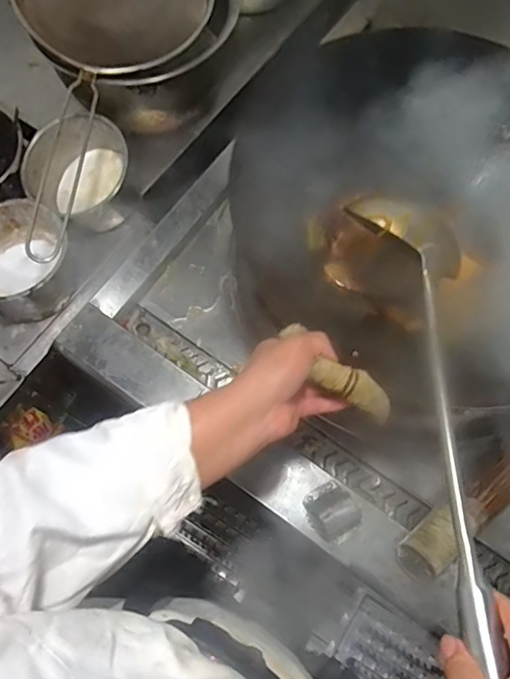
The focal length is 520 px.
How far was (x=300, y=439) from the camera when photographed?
0.722 meters

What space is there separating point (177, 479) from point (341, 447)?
0.384 m

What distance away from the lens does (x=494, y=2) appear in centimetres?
106.7

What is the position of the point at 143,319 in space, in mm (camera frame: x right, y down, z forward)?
(-166, -28, 763)

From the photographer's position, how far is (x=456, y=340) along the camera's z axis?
59.9 cm

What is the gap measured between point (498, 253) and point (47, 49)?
59.0 centimetres

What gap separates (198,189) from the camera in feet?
2.644

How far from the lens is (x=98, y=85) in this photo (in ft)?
2.155

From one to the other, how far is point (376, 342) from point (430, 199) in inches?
7.70

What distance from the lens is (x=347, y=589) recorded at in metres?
1.356

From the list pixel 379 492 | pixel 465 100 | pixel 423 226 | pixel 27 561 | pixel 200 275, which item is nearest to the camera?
pixel 27 561

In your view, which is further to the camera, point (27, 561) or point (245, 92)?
point (245, 92)

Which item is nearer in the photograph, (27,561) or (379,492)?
(27,561)

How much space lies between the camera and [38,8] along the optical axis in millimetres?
694

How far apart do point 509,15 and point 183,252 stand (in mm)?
840

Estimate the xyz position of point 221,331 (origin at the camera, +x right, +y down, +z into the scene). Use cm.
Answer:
(-5.1, -1.1, 76.4)

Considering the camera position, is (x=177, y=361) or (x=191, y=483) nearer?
(x=191, y=483)

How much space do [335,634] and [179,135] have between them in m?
1.233

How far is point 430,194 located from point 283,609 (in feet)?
3.830

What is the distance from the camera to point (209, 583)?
4.285 ft

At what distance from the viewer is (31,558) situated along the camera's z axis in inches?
11.95

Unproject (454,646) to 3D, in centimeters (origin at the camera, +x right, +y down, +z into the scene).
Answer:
(13.7, 21.3, 36.4)

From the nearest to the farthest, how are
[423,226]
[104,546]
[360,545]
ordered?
[104,546] → [423,226] → [360,545]
